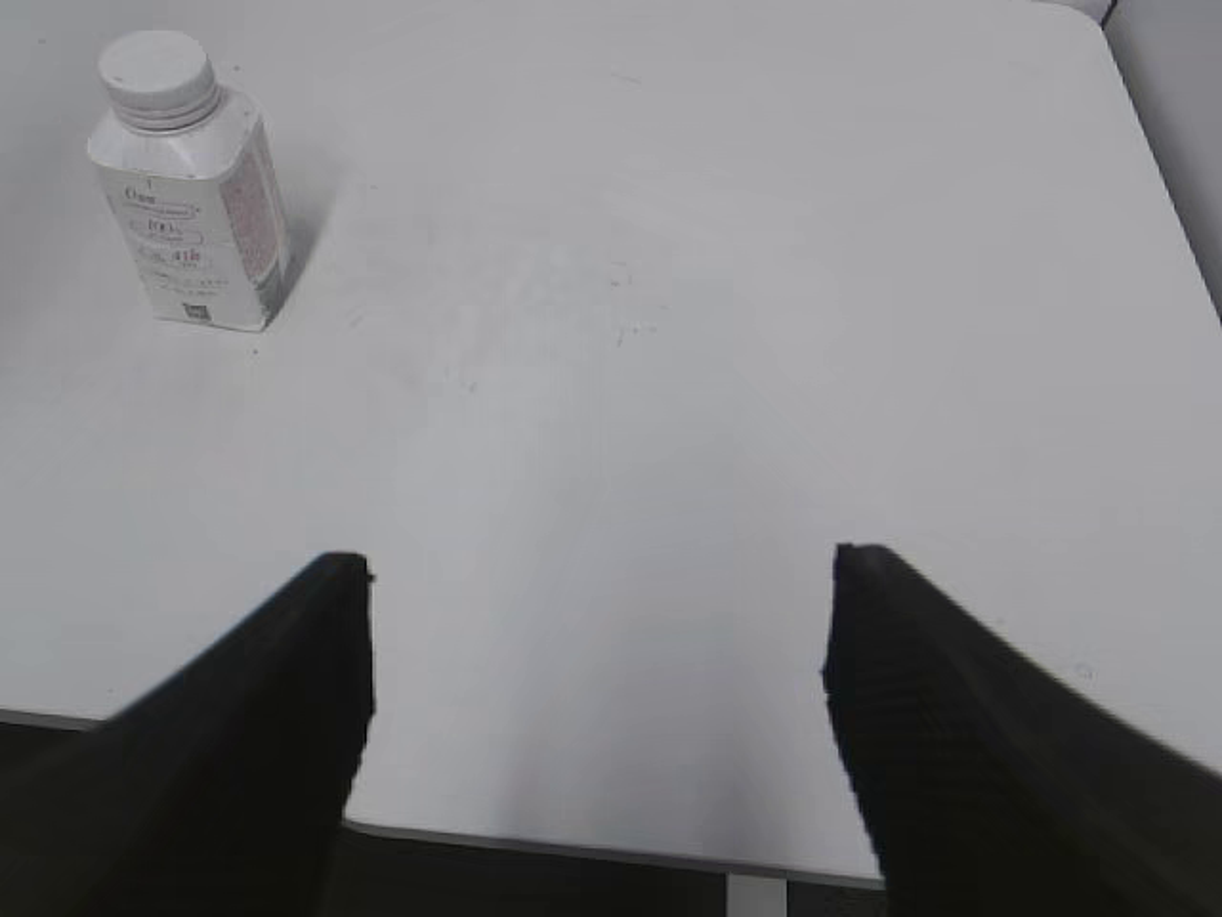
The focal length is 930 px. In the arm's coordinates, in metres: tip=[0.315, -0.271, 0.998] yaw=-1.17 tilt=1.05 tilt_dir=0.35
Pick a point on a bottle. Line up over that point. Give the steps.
Bottle: at (193, 222)
Spot straight below the gripper: (539, 913)
Error right in the picture ≈ -0.150 m
Error up in the picture ≈ 0.247 m
Picture right, in the arm's axes = (cos(yaw), sin(yaw)) = (cos(-1.17), sin(-1.17)) = (0.390, -0.921)
Picture up, in the arm's axes = (-sin(yaw), cos(yaw)) = (0.921, 0.390)
Move = error right × picture right + error up × picture up = -0.150 × (0.390, -0.921) + 0.247 × (0.921, 0.390) = (0.169, 0.234) m
Target = tip + move = (0.315, -0.271) + (0.169, 0.234) = (0.484, -0.037) m
Length of the move = √(0.169² + 0.234²) = 0.289 m
Lined up before the move (within 0.02 m)? 0.289 ≥ 0.02, so no
